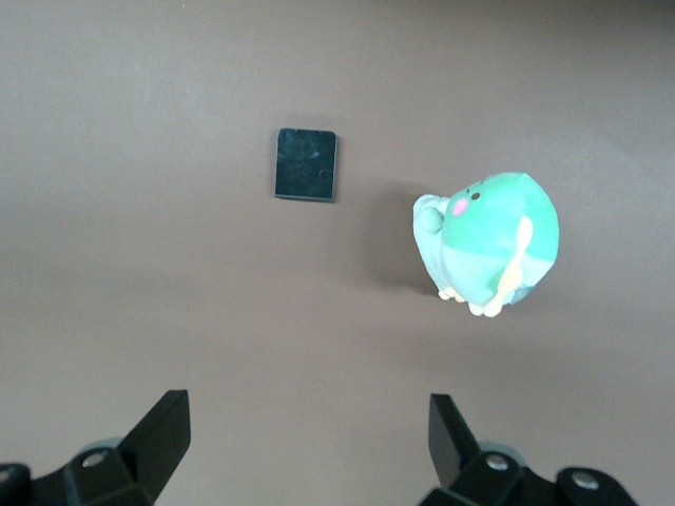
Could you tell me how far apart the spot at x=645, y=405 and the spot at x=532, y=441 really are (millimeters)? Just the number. 163
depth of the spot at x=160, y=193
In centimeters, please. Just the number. 51.8
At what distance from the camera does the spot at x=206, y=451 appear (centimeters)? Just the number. 58.4
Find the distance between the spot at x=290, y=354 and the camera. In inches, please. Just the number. 21.9
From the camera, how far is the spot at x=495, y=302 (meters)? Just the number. 0.362
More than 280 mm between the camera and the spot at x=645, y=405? yes
